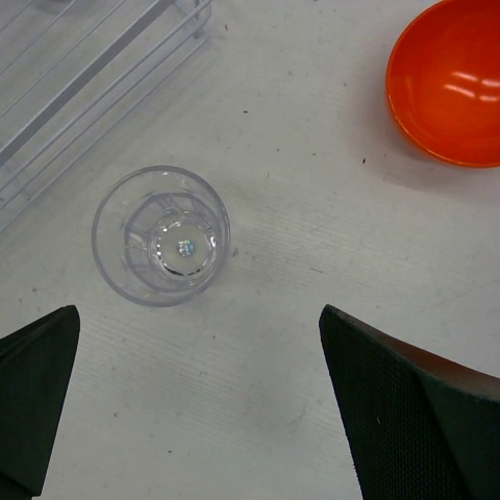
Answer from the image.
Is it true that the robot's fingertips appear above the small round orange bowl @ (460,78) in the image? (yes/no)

no

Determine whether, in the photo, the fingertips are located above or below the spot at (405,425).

above

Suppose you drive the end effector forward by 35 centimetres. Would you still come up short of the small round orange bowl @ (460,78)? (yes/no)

no

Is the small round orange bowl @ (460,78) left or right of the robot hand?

right

